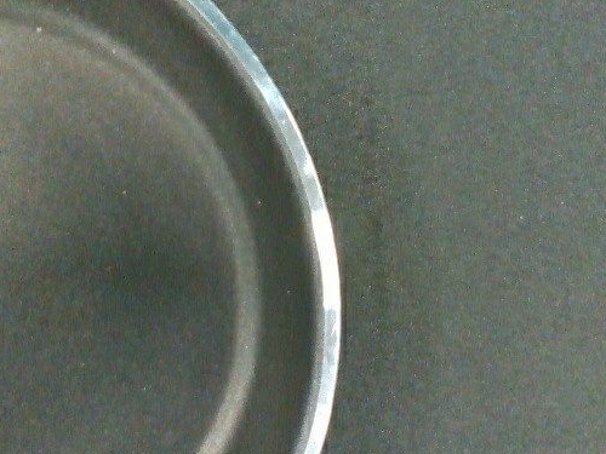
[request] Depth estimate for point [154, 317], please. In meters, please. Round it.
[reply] 0.23m.
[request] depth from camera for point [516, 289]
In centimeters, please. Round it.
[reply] 23cm.
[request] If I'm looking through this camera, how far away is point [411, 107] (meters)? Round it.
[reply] 0.23m.
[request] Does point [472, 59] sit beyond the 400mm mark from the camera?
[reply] No.
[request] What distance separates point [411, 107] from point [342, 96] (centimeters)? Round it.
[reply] 2cm.
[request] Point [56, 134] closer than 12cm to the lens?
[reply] No.
